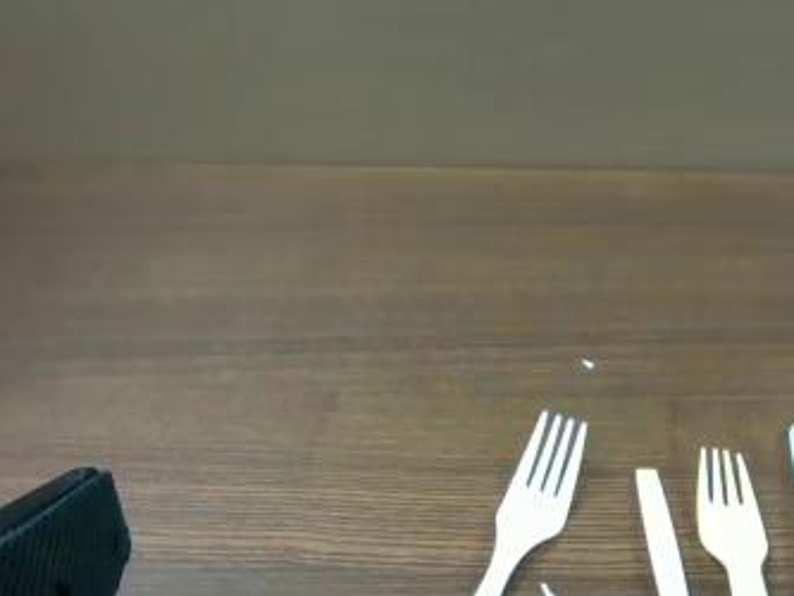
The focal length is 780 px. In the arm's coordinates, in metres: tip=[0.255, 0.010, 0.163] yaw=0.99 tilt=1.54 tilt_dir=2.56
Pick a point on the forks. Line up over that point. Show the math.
Forks: pixel (542, 497)
Spot straight below the gripper: below the picture
Error right in the picture ~ 0.022 m
Error up in the picture ~ 0.165 m
Picture right, in the arm's axes = (cos(yaw), sin(yaw)) = (cos(0.99), sin(0.99)) = (0.549, 0.836)
Picture up, in the arm's axes = (-sin(yaw), cos(yaw)) = (-0.836, 0.549)
Move = error right * picture right + error up * picture up = 0.022 * (0.549, 0.836) + 0.165 * (-0.836, 0.549) = (-0.126, 0.109) m
New position = tip + move = (0.255, 0.010) + (-0.126, 0.109) = (0.129, 0.119) m
Distance to move = sqrt((-0.126)**2 + 0.109**2) = 0.167 m
Already lined up (within 0.02 m)? 0.167 >= 0.02, so no
